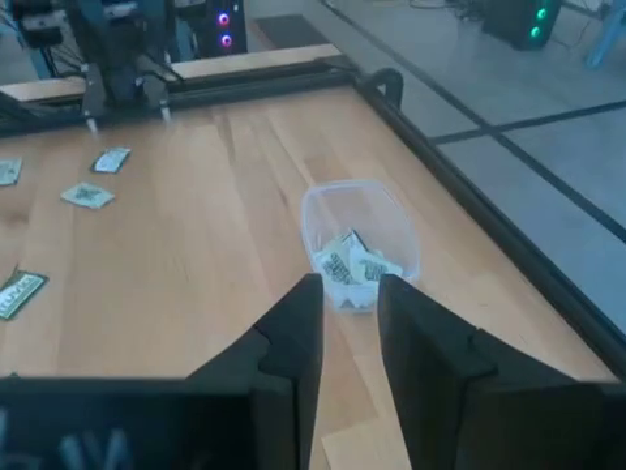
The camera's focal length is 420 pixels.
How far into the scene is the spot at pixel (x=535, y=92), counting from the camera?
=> 102.1 inches.
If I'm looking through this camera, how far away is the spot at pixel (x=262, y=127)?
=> 24.1 inches.
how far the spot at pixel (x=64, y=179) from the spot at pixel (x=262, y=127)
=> 10.5 inches.
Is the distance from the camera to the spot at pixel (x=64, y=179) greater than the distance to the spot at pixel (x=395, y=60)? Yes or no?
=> No.
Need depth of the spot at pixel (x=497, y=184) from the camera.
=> 75.4 inches.
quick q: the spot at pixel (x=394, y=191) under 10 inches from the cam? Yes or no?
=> No.
